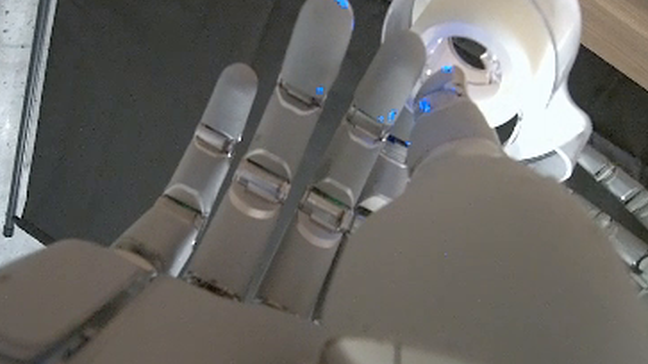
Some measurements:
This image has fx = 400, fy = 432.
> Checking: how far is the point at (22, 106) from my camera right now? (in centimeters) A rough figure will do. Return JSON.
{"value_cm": 80}
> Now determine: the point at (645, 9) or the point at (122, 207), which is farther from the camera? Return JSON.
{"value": "point at (122, 207)"}
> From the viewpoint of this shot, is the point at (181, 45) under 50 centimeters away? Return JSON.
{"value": false}
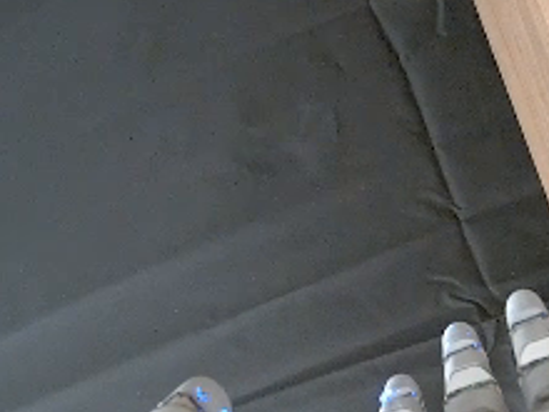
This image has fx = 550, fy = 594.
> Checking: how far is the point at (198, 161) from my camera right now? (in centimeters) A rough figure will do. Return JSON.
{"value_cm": 69}
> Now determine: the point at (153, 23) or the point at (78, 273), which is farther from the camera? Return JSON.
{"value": "point at (153, 23)"}
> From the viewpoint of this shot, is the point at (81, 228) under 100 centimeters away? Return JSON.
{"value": true}
